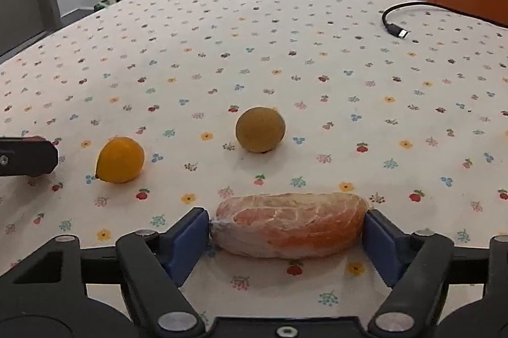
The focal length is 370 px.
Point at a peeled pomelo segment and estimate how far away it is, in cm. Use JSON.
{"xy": [289, 223], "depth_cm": 12.6}
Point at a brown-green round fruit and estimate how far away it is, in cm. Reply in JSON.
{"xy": [260, 129], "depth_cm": 20.1}
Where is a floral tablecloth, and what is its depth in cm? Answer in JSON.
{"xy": [276, 58], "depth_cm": 30.1}
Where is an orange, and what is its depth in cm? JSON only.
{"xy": [121, 161], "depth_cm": 18.0}
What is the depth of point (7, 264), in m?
0.137
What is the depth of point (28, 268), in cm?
6.6
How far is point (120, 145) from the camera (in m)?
0.183
